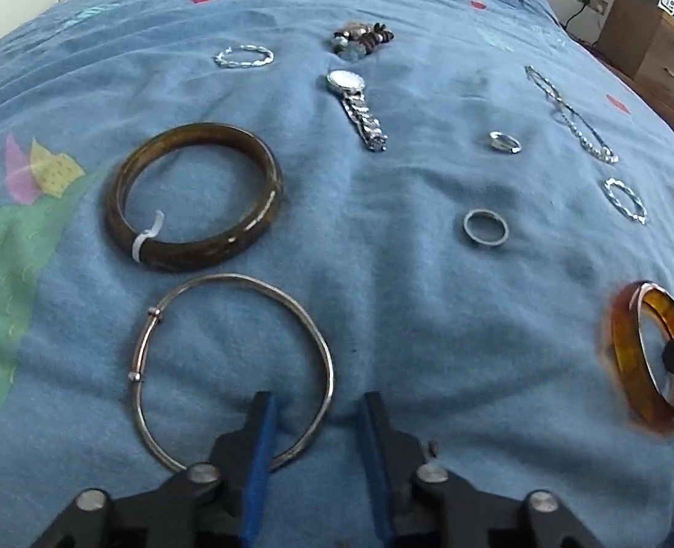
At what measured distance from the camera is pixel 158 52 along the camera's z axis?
0.701 ft

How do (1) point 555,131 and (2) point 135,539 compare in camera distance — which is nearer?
(2) point 135,539

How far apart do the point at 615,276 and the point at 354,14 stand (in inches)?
12.76

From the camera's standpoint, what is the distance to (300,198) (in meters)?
0.151

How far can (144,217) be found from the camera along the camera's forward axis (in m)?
0.135

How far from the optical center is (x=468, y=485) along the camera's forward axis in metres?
0.069

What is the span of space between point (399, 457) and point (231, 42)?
0.930 feet

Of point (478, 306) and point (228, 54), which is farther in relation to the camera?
point (228, 54)

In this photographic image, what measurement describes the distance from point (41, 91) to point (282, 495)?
293 mm

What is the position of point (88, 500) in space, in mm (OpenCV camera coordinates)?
(-52, 46, 55)

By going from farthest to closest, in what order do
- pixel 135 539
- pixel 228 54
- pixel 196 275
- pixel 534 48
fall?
pixel 534 48, pixel 228 54, pixel 196 275, pixel 135 539

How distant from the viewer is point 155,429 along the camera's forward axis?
0.311ft

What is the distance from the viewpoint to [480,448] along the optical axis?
0.334 feet

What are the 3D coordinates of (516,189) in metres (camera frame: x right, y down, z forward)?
(0.091, -0.044, 0.173)

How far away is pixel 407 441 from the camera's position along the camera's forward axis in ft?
0.287

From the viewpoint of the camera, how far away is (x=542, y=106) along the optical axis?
253 mm

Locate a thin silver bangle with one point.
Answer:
(236, 370)

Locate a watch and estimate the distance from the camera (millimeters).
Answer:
[358, 104], 199 millimeters

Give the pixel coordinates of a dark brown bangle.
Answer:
(196, 195)

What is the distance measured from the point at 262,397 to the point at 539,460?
9.3 centimetres
